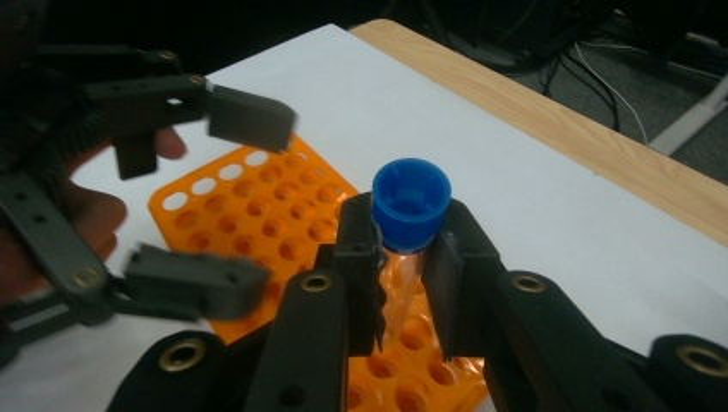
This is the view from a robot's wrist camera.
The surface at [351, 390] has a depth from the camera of 185 mm.
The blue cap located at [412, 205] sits 76 mm from the camera.
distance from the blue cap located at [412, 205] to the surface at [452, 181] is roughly 269 mm
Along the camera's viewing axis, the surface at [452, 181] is 335 mm out.
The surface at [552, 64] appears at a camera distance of 1569 mm.
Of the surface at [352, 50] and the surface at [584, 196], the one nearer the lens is the surface at [584, 196].
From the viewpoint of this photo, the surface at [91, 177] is 356 mm away.
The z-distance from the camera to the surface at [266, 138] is 185 mm.
